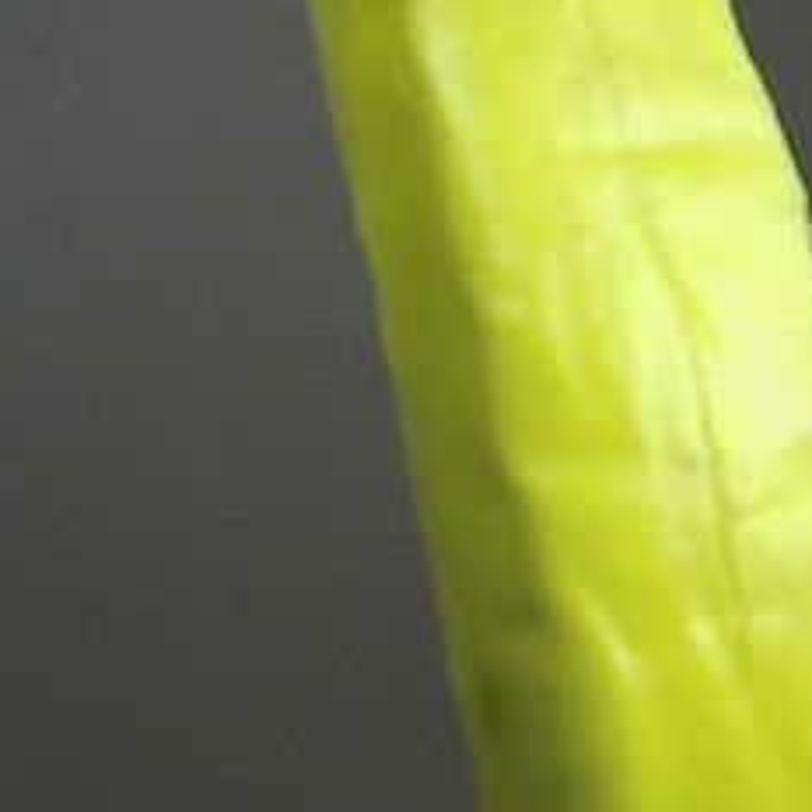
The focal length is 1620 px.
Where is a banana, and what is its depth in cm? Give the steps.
Position in the image: (600, 337)
Edges: (382, 310), (807, 226)
Size in the image = sqrt((807 - 382)^2 + (310 - 226)^2) = 433 px
Physical size: about 3.8 cm
Distance = focal length * physical size / size in the image = 1620 * 3.8 / 433 = 14.2 cm
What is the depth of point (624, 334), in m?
0.131
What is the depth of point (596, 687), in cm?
12.5
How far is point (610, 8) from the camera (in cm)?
14.0
